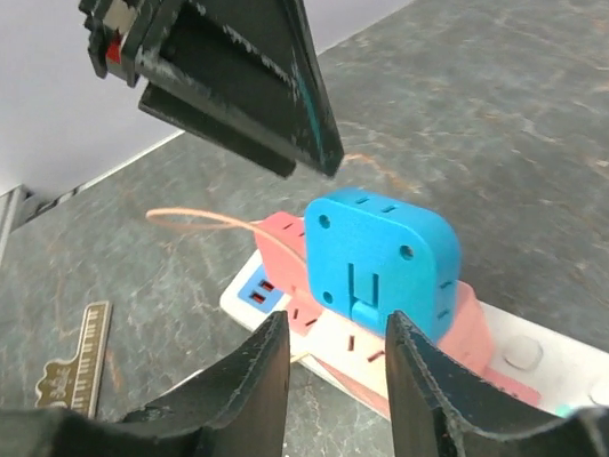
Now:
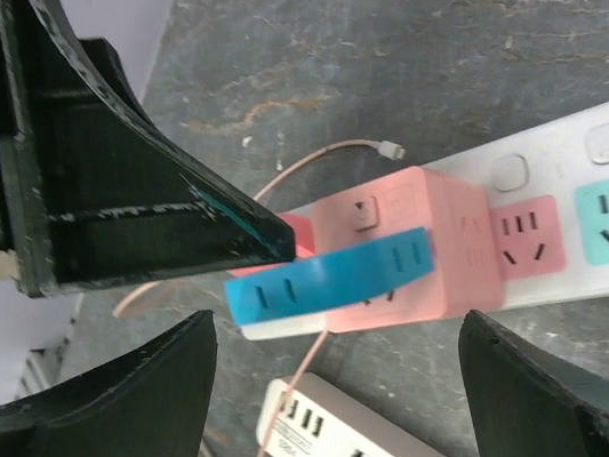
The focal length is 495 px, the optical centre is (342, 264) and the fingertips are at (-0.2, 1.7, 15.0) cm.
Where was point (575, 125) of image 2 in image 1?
[598, 359]
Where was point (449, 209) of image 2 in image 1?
[465, 336]
